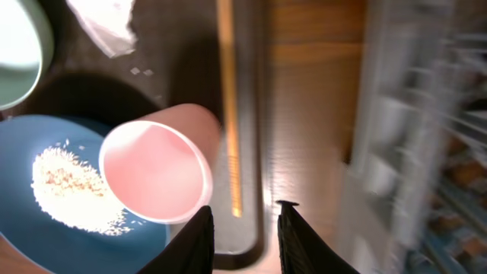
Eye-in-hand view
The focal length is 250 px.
measured fingertip distance to the pale pink cup: 5.8 inches
the pale green bowl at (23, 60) lateral position vs fingertips: 8.2 inches left
the pale green bowl vert. offset from the gripper axis, wrist cam: 1.6 inches up
forward gripper travel left to the pale green bowl: 6.6 inches
